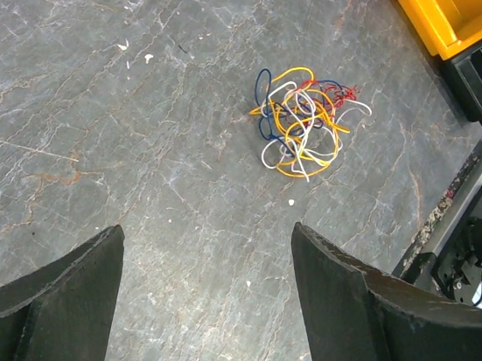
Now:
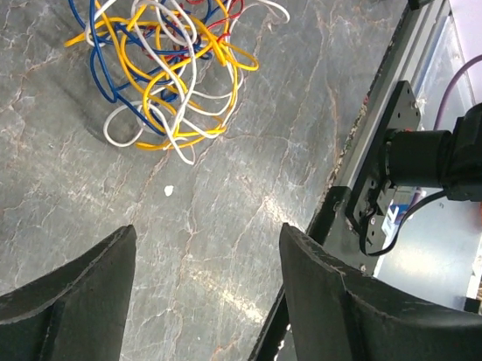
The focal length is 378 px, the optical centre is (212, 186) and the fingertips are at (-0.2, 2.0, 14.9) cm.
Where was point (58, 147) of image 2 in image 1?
[237, 159]
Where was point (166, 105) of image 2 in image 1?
[296, 138]
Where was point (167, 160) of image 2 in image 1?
[292, 184]
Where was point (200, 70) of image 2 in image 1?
[316, 140]
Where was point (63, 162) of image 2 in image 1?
[238, 167]
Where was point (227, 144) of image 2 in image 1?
[330, 187]
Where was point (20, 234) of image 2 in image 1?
[213, 196]
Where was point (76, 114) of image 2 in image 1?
[248, 146]
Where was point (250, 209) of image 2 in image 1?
[345, 235]
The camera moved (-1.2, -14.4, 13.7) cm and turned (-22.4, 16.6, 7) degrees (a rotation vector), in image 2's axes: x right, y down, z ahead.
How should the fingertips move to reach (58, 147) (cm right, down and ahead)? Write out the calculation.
Same point in image 1: (237, 159)
Lens distortion: small
With the camera's turn undone = (237, 159) rotated by (22.4, -16.6, -7) degrees = (107, -2)
Parallax in y = -2 - 147 = -149 px
Pixels from centre = -2 - 186 = -188 px
Depth = (focal length × move down - pixels from centre × move ahead) / parallax = (378 × (-14.4) - (-188) × 13.7) / (-149) = (-5443.2 - (-2575.6)) / (-149) = -2867.6 / (-149) = 19.2 cm
Right of the camera = (x - centre x) × depth / focal length = (58 - 212) × 19.2 / 378 = -7.8 cm
Down from the camera = (y - centre y) × depth / focal length = (147 - 186) × 19.2 / 378 = -2.0 cm
Offset = (right, down, depth) - fingertips = (-7.8, -2.0, 19.2) - (-0.2, 2.0, 14.9) = (-7.6, -4.0, 4.3) cm
If I closed now, would that point be between the fingertips? no
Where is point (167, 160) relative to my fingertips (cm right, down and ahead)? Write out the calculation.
Same point in image 1: (292, 184)
Lens distortion: small
With the camera's turn undone = (292, 184) rotated by (22.4, -16.6, -7) degrees = (172, 25)
Parallax in y = 25 - 160 = -135 px
Pixels from centre = 25 - 186 = -161 px
Depth = (focal length × move down - pixels from centre × move ahead) / parallax = (378 × (-14.4) - (-161) × 13.7) / (-135) = (-5443.2 - (-2205.7)) / (-135) = -3237.5 / (-135) = 24.0 cm
Right of the camera = (x - centre x) × depth / focal length = (167 - 212) × 24.0 / 378 = -2.9 cm
Down from the camera = (y - centre y) × depth / focal length = (160 - 186) × 24.0 / 378 = -1.7 cm
Offset = (right, down, depth) - fingertips = (-2.9, -1.7, 24.0) - (-0.2, 2.0, 14.9) = (-2.7, -3.7, 9.1) cm
If I closed now, would that point be between the fingertips? no
